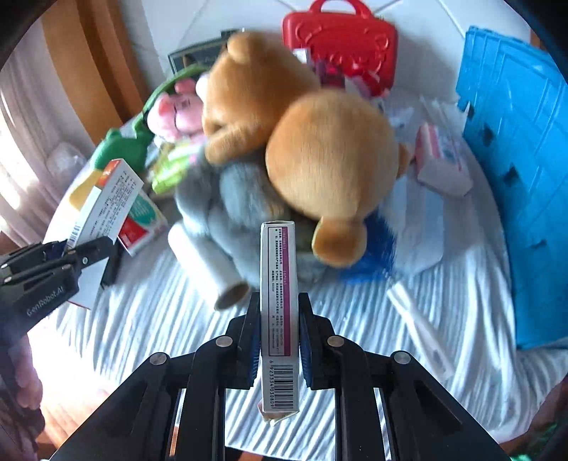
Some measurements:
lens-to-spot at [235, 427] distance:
132 millimetres
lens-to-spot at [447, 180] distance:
231 millimetres
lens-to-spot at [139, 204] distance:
258 millimetres
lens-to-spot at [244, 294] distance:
197 millimetres
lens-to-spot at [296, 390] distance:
80 millimetres
